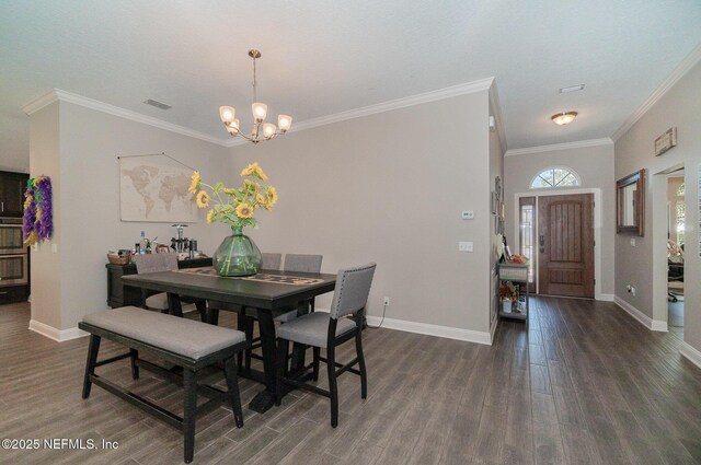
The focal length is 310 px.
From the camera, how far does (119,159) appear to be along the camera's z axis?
13.5 ft

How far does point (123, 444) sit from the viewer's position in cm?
180

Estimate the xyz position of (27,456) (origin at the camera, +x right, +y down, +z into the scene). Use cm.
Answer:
(-178, 124, 171)

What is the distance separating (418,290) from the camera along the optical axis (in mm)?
3789

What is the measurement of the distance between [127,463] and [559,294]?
22.1 ft

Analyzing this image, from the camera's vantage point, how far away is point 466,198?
11.5 ft

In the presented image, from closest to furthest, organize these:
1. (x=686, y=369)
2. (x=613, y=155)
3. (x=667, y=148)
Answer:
(x=686, y=369)
(x=667, y=148)
(x=613, y=155)

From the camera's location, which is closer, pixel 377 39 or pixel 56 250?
pixel 377 39

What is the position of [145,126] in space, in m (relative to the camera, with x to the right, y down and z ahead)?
(-2.93, -1.52, 4.42)

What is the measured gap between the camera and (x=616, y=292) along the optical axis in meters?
5.38

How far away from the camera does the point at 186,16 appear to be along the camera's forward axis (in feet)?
7.73

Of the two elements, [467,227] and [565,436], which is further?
[467,227]

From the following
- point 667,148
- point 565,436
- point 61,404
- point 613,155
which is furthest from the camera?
point 613,155

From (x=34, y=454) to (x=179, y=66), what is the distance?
3170 mm

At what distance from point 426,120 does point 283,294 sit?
2849 mm

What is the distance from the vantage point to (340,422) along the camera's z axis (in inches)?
79.1

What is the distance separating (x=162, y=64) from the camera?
9.88 ft

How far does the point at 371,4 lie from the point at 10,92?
13.9 feet

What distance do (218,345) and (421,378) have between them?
1699 millimetres

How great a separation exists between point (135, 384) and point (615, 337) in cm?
497

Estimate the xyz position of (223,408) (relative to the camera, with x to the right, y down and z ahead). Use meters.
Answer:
(-0.89, 1.24, 2.17)

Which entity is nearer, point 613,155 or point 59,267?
point 59,267

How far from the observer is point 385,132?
402cm
